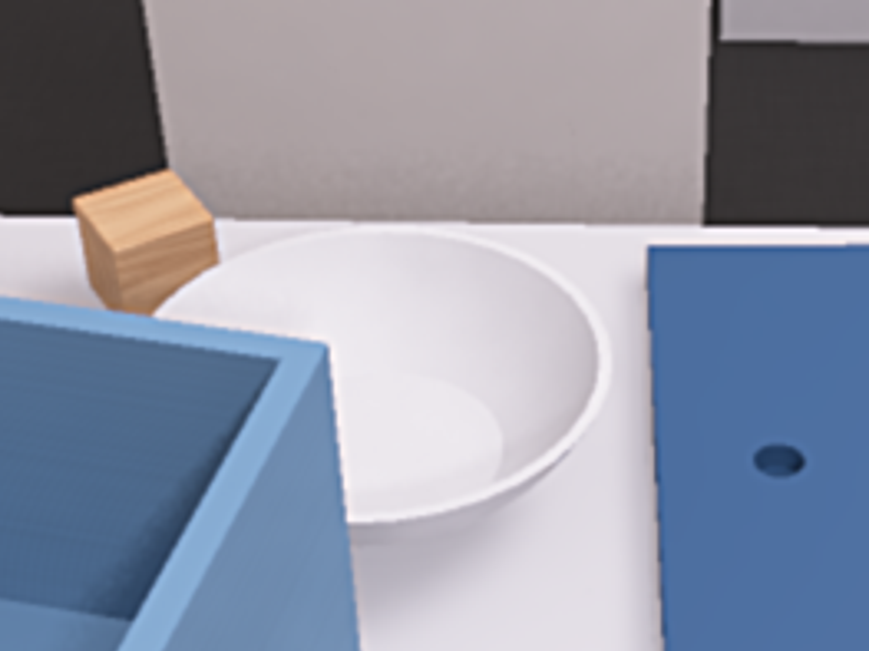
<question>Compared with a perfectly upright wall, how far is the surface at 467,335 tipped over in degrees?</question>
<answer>46°</answer>
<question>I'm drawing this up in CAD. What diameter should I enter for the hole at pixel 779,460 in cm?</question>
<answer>1.4 centimeters</answer>
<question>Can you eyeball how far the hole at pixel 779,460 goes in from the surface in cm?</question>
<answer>0.8 centimeters</answer>
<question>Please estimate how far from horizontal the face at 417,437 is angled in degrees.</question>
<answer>0°</answer>
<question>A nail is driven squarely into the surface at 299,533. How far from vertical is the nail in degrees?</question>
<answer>90°</answer>
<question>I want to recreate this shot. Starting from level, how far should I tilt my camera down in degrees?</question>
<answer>36°</answer>
